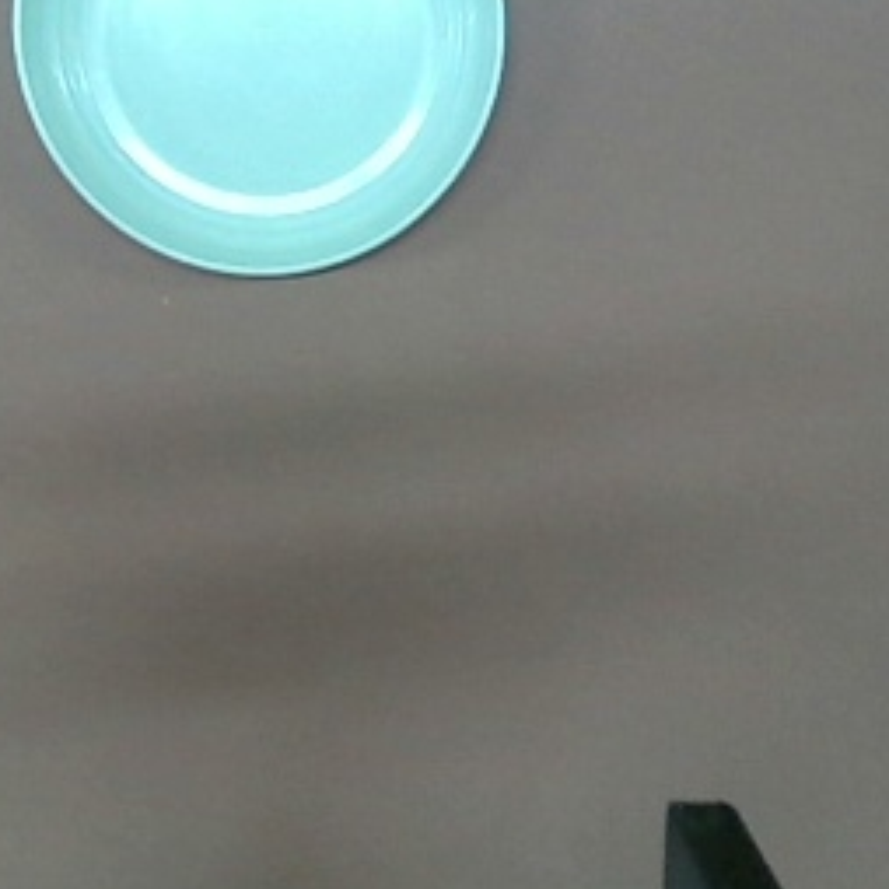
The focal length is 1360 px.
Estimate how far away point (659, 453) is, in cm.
60.3
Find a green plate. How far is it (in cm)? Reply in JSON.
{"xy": [260, 8], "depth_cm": 56.1}
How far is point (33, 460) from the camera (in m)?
0.599
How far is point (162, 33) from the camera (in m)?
0.562
